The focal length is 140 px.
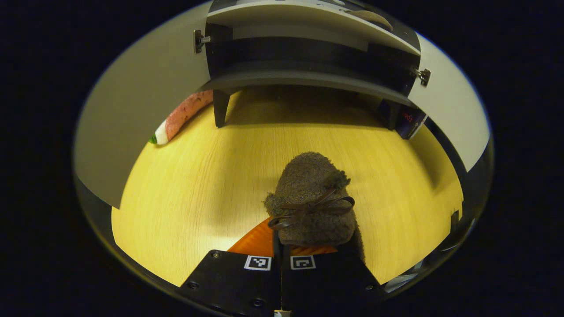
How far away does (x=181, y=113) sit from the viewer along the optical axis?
257 millimetres

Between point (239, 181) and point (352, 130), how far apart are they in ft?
0.894

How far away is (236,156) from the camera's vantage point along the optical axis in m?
0.244

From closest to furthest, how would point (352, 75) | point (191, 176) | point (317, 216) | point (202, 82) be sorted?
point (317, 216) < point (202, 82) < point (191, 176) < point (352, 75)

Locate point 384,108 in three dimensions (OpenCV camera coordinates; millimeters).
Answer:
(324, -189, 332)

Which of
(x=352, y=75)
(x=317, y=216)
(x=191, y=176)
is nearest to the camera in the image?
(x=317, y=216)

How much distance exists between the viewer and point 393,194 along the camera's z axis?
0.194 m

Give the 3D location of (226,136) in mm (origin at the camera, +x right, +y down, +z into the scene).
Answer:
(-116, -57, 275)

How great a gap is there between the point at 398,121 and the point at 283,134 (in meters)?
0.342

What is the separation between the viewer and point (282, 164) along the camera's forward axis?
0.771 feet

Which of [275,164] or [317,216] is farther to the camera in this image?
[275,164]

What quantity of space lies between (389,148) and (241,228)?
0.358 meters

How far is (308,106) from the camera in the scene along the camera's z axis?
35.4 cm

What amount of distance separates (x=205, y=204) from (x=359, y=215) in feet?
0.783

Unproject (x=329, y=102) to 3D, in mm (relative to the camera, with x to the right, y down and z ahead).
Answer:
(145, -201, 376)

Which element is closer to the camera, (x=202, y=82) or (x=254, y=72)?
(x=202, y=82)

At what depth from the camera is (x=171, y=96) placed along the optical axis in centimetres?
11.0

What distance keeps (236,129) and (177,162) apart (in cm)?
15.3

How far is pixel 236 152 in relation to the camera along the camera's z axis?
25.0 cm

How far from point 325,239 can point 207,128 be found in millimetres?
333

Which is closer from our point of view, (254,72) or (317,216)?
(317,216)

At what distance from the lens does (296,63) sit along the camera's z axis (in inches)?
11.30

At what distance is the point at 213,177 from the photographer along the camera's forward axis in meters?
0.217
